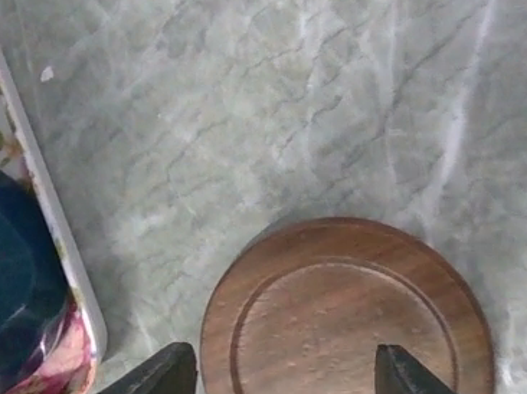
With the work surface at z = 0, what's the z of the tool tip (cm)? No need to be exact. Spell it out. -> Four centimetres
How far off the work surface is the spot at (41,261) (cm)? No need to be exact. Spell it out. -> Two centimetres
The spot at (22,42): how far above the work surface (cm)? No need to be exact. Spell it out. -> Zero centimetres
